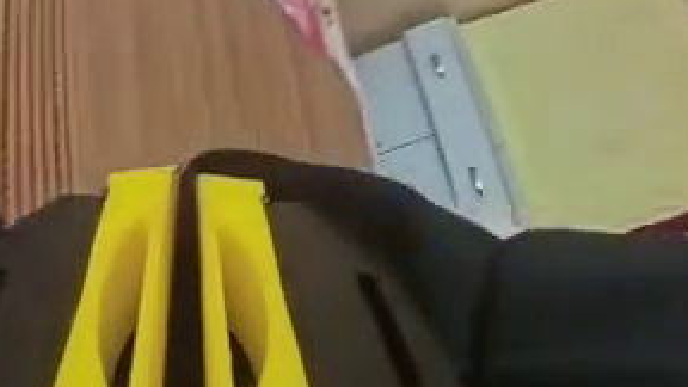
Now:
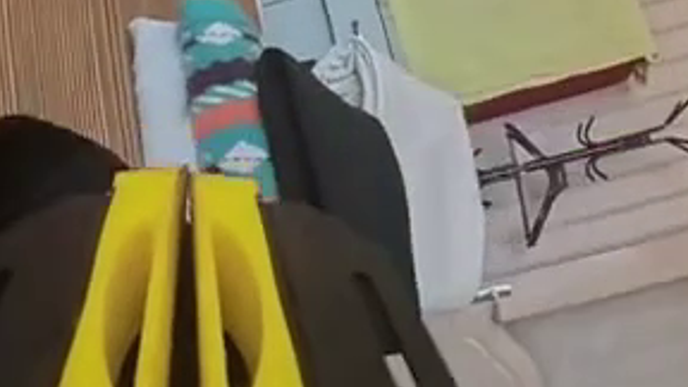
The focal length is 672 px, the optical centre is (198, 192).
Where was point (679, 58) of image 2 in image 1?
out of view
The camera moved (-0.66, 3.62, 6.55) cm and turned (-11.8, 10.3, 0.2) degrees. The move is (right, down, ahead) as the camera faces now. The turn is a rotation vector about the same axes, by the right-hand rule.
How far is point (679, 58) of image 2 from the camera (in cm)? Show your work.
In image 1: out of view, so can't triangulate
Depth ≈ 270.4 cm
